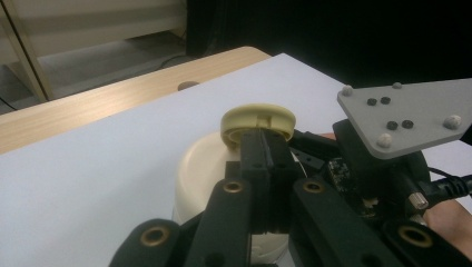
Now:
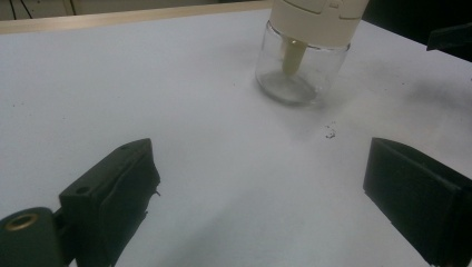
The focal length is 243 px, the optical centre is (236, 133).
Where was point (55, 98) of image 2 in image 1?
out of view
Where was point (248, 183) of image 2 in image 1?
out of view
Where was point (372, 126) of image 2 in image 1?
out of view
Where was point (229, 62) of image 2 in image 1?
[150, 205]
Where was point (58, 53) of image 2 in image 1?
out of view
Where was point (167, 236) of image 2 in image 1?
out of view
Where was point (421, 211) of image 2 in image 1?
on the gripper
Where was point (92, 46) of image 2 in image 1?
out of view
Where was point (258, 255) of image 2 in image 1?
out of view
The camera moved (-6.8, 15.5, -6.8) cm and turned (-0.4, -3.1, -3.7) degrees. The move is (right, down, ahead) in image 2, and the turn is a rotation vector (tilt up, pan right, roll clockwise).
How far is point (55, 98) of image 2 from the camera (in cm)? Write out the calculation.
Same point in image 1: out of view, so can't triangulate
Depth by eye ≈ 21.4 cm
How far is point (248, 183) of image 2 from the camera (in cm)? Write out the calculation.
Same point in image 1: out of view, so can't triangulate
Depth by eye ≈ 18.3 cm
